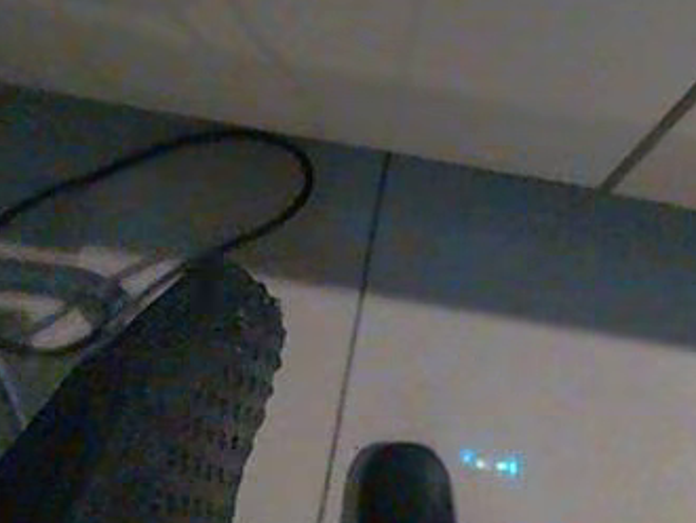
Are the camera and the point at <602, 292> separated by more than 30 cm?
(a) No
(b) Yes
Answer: b
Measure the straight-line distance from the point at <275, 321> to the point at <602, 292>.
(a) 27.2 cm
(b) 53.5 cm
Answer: b
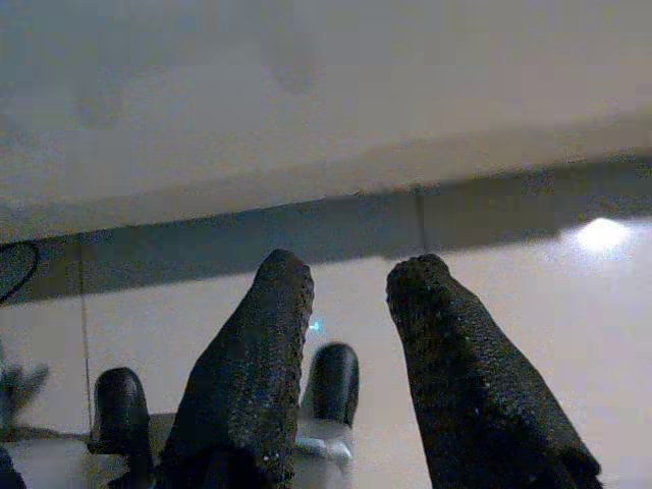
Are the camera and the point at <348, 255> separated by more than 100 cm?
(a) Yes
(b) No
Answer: b
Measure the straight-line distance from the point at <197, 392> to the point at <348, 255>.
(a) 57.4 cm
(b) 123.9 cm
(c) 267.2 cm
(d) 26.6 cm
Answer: a
